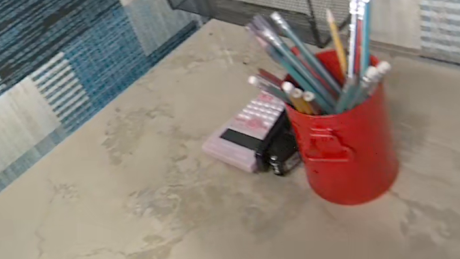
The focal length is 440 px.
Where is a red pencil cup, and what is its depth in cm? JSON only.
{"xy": [347, 140], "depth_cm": 39.1}
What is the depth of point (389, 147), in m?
0.42
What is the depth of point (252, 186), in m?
0.51
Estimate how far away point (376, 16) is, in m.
0.60
